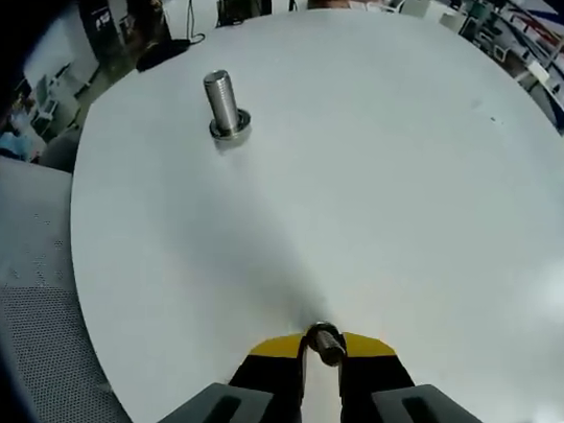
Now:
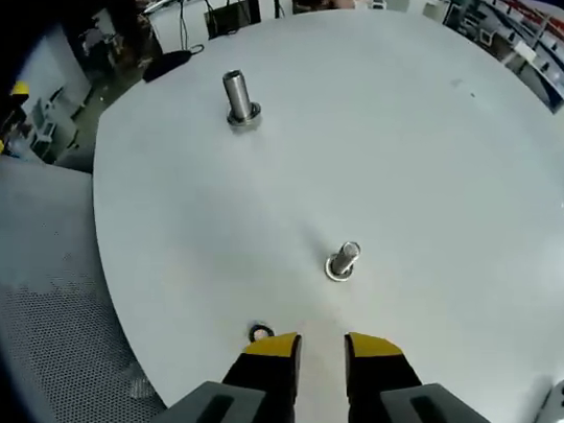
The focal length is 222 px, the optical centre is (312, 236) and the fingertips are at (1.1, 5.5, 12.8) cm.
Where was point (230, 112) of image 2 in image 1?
[212, 122]
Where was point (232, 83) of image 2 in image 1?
[216, 86]
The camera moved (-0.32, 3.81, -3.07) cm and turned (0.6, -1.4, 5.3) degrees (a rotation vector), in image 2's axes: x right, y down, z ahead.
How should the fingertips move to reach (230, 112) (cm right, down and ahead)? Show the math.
Match in image 1: (212, 122)
Lens distortion: too large to triangulate
Depth by eye ~ 18.9 cm
Right of the camera ~ -8.4 cm
Down from the camera ~ -12.8 cm
From the fingertips = (right, down, depth) - fingertips = (-8.4, -12.8, 18.9) - (1.1, 5.5, 12.8) = (-9.5, -18.3, 6.1) cm
Between the fingers? no
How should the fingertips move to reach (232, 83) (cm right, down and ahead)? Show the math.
Match in image 1: (216, 86)
Lens distortion: too large to triangulate
Depth by eye ~ 14.8 cm
Right of the camera ~ -6.9 cm
Down from the camera ~ -13.3 cm
From the fingertips = (right, down, depth) - fingertips = (-6.9, -13.3, 14.8) - (1.1, 5.5, 12.8) = (-8.0, -18.8, 2.0) cm
Between the fingers? no
